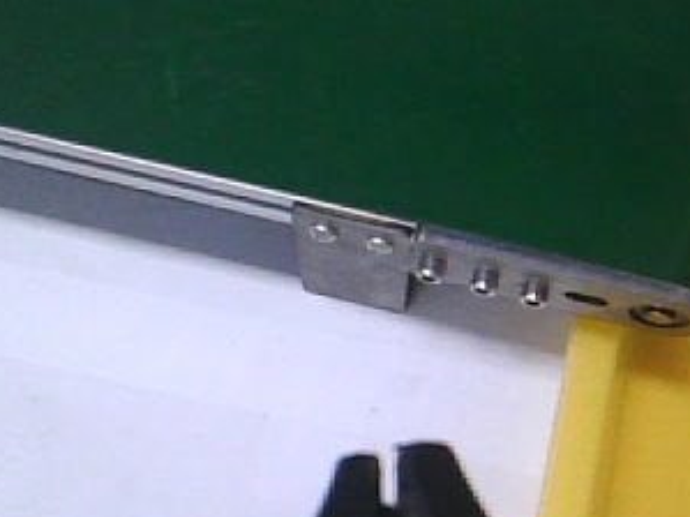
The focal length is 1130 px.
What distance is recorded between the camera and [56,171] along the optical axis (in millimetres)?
320

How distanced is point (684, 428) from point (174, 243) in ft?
0.560

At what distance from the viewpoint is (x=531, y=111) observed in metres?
0.306

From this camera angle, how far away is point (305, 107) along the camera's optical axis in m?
0.307

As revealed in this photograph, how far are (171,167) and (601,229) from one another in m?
0.114

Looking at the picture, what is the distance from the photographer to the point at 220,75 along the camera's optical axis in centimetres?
31.0

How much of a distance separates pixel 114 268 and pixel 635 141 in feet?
0.553

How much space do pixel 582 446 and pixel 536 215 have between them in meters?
0.070

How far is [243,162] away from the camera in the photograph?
0.302m

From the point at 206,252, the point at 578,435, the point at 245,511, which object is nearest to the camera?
the point at 578,435

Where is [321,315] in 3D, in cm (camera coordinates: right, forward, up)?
(-0.7, 36.1, -1.8)

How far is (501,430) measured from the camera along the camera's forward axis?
0.348 meters

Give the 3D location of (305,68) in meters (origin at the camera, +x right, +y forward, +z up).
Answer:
(-0.011, 0.311, 0.052)

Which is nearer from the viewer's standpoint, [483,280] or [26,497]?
[483,280]

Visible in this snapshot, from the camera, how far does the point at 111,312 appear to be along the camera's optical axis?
362 millimetres

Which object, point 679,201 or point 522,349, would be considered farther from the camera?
point 522,349

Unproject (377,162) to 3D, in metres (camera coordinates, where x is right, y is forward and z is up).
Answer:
(0.009, 0.302, 0.026)

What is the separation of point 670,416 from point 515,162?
102mm

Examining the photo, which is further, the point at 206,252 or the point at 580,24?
the point at 206,252

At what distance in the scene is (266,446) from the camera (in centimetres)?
34.7

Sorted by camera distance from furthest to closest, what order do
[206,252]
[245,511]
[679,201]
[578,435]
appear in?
1. [206,252]
2. [245,511]
3. [578,435]
4. [679,201]

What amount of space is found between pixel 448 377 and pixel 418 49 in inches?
4.10

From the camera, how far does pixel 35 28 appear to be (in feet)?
1.033
